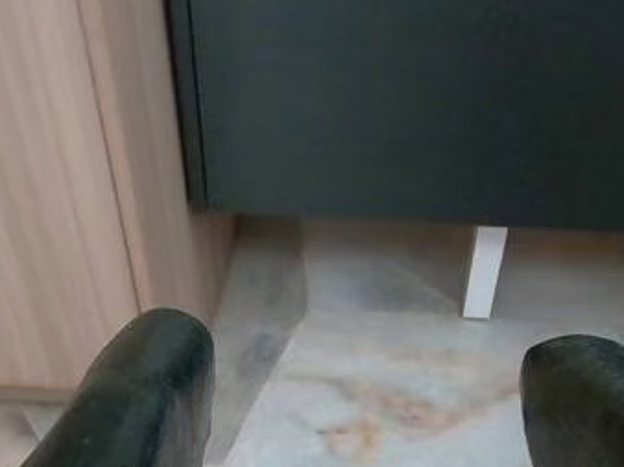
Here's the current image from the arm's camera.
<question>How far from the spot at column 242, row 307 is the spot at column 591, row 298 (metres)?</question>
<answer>0.484 m</answer>
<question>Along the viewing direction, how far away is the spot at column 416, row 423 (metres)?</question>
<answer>0.859 m</answer>
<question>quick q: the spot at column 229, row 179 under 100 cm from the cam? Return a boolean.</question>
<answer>true</answer>
